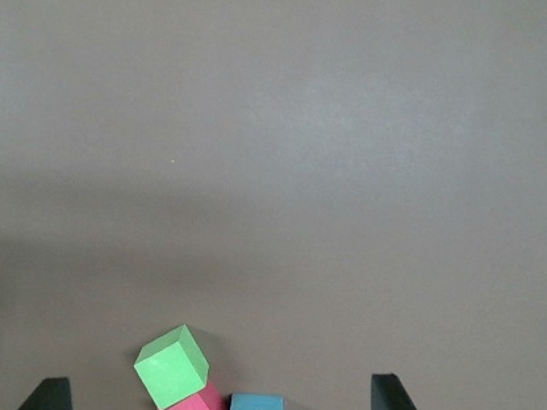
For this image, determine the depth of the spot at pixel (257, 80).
58.8cm
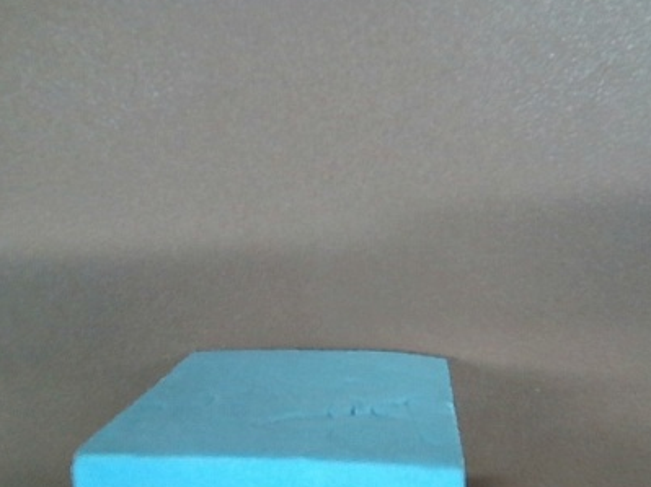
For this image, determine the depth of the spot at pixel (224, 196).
15.1cm
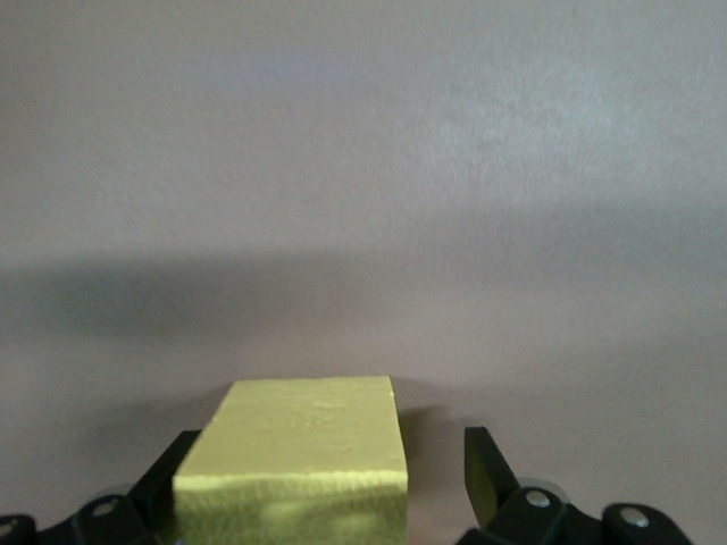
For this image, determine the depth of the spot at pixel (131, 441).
17.0cm
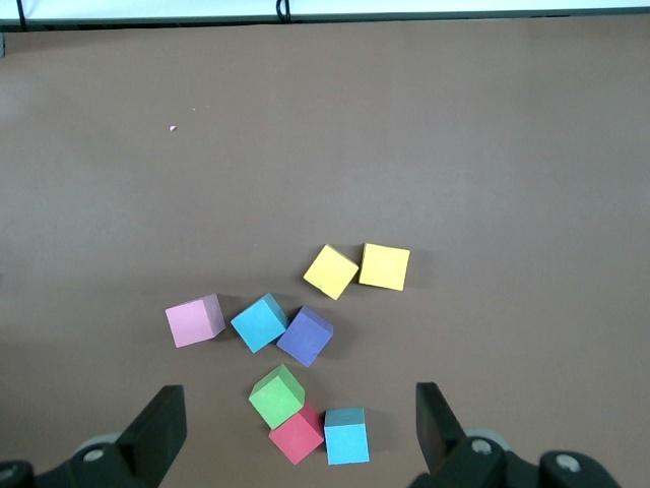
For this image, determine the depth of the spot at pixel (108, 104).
63.6cm
